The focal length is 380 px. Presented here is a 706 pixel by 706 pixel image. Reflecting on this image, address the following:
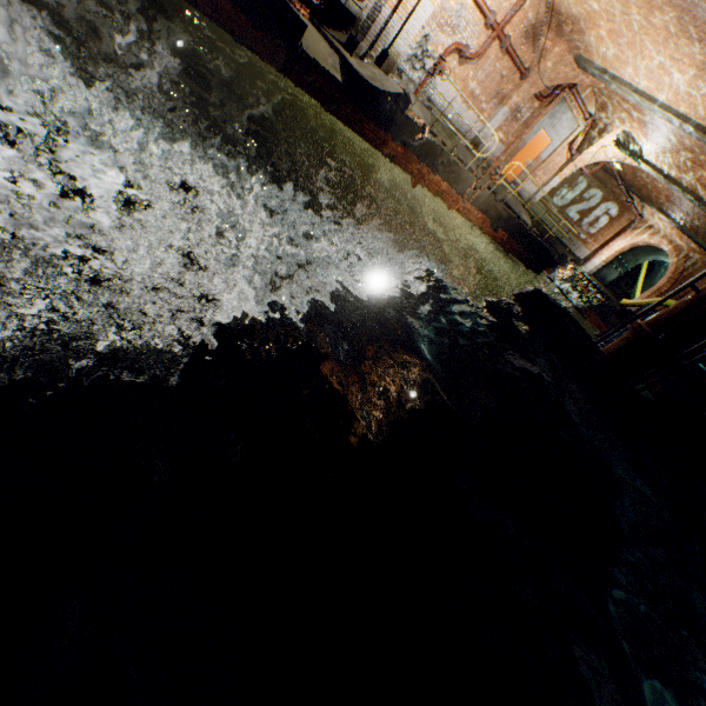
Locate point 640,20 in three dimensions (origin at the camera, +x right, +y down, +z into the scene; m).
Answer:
(6.79, -7.86, 9.06)

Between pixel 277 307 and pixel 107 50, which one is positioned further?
pixel 107 50

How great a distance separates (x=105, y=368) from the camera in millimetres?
6113

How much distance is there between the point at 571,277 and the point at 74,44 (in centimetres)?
2453

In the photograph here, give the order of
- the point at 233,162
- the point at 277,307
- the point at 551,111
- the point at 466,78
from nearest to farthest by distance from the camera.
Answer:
the point at 277,307 → the point at 233,162 → the point at 466,78 → the point at 551,111

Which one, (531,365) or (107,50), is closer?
(531,365)

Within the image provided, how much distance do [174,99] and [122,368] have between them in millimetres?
6650

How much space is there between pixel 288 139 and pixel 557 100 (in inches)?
432

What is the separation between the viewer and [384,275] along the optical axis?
599 inches

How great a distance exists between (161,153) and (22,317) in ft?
18.6

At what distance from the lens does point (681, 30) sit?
819cm

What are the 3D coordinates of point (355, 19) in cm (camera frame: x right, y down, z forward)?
(9, -1125, 1276)

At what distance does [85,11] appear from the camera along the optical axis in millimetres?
7169

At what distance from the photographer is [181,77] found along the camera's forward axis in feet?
27.7

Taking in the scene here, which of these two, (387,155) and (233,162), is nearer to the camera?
(233,162)

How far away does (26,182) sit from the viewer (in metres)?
2.14

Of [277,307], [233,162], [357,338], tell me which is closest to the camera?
[277,307]

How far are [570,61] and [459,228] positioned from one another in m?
6.01

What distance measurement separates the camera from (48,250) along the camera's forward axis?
6.86 meters

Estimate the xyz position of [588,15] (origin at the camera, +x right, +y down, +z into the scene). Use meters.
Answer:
(6.54, -9.37, 10.63)

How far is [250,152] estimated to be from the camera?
410 inches

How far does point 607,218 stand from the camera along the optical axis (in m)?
24.4

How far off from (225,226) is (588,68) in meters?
12.3
